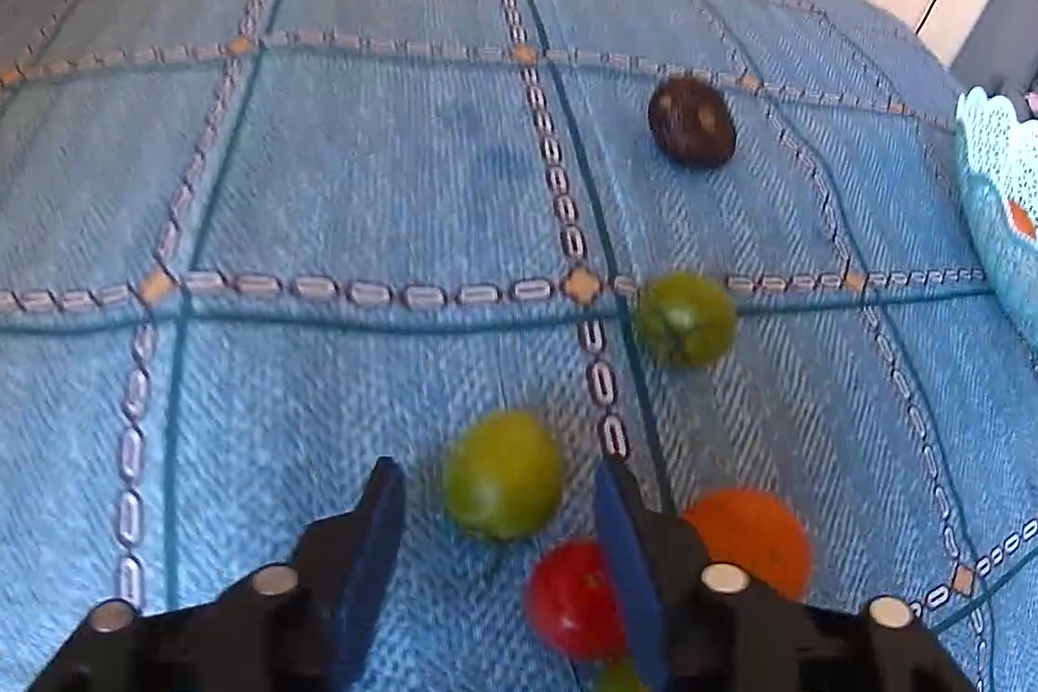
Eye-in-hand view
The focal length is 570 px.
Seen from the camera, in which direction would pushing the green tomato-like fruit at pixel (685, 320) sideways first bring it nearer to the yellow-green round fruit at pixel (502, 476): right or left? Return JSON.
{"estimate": "left"}
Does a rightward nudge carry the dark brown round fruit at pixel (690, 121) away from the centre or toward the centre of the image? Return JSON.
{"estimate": "away from the centre"}
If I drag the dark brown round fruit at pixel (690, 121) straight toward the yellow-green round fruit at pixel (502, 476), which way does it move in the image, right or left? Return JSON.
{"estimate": "left"}
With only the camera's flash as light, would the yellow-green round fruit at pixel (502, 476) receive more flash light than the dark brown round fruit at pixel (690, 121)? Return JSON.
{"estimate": "yes"}
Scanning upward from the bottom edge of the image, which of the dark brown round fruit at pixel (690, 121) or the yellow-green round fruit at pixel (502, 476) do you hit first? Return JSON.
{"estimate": "the yellow-green round fruit"}
